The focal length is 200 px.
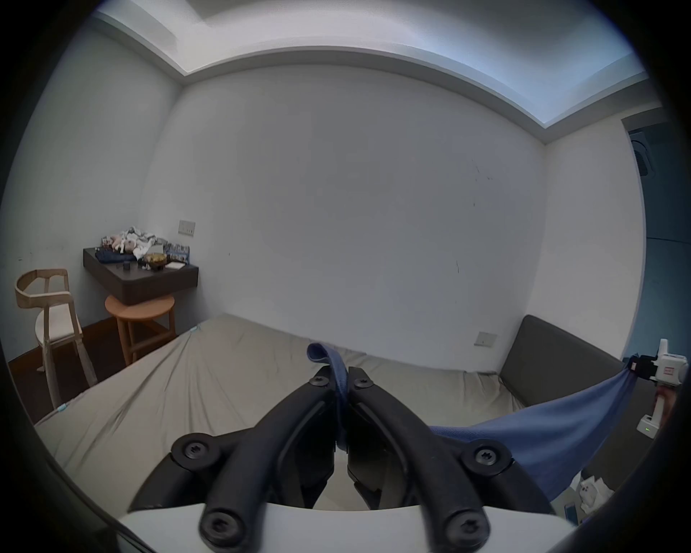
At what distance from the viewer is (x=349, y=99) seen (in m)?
0.957

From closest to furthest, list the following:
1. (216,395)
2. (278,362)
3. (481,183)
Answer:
1. (216,395)
2. (278,362)
3. (481,183)

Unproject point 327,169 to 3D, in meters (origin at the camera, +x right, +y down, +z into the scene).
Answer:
(-0.104, -0.607, 1.040)

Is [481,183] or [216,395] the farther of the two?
[481,183]

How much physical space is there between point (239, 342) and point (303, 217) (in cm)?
76.0

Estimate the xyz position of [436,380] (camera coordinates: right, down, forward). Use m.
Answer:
(0.522, 0.595, 1.017)

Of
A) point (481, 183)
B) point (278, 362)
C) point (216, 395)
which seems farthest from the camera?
point (481, 183)

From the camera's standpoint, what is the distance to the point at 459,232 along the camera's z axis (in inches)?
41.22

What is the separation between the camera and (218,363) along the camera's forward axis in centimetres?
73.5

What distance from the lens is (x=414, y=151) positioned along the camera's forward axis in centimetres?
99.3

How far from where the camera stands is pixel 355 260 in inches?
43.60

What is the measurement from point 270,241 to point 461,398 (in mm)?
1385

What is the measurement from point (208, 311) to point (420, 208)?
4.988 ft

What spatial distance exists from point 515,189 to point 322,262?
1.366 m

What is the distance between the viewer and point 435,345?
1150 mm

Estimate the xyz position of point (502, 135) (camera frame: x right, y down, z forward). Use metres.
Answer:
(1.084, -0.984, 0.915)

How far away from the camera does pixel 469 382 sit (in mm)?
1018

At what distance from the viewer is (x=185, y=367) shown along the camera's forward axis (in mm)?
620

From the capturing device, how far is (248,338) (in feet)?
3.308

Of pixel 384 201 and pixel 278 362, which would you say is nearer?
pixel 278 362

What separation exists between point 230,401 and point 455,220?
137.7 centimetres

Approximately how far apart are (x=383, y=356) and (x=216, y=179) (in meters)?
1.570
